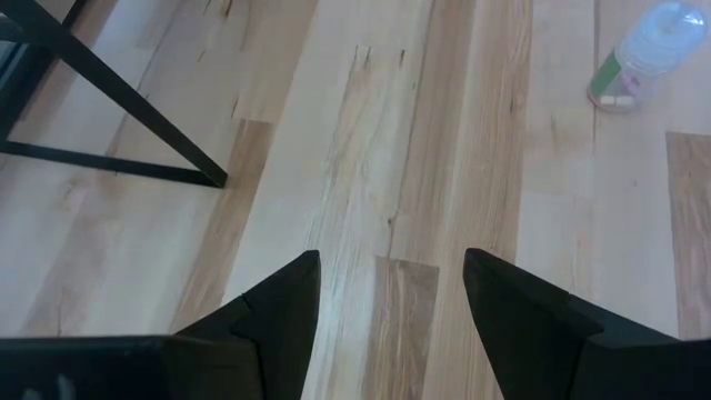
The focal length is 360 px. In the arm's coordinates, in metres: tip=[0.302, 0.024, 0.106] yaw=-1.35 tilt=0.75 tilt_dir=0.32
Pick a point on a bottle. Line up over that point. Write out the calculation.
Bottle: pixel (668, 35)
Where the gripper would land: (395, 309)
Error right in the image ≈ 0.153 m
Error up in the image ≈ 0.133 m
Image right, in the arm's axes = (cos(yaw), sin(yaw)) = (cos(-1.35), sin(-1.35)) = (0.219, -0.976)
Image up, in the arm's axes = (-sin(yaw), cos(yaw)) = (0.976, 0.219)
Move = error right × image right + error up × image up = 0.153 × (0.219, -0.976) + 0.133 × (0.976, 0.219) = (0.163, -0.120) m
Goal = tip + move = (0.302, 0.024) + (0.163, -0.120) = (0.465, -0.096) m
Length of the move = √(0.163² + (-0.120)²) = 0.202 m
Lined up already (within 0.02 m)? 0.202 ≥ 0.02, so no
